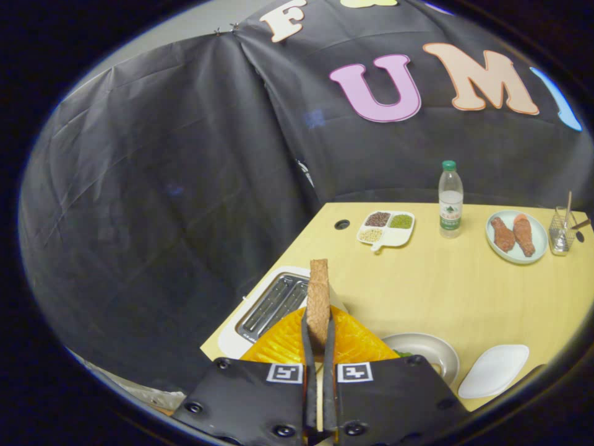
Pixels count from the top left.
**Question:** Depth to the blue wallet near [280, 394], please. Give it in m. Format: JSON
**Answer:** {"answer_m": null}

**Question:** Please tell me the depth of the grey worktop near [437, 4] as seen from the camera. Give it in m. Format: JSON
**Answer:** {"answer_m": null}

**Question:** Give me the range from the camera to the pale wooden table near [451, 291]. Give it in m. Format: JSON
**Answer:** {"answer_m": 0.314}

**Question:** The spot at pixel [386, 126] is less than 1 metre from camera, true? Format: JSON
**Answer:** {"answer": true}

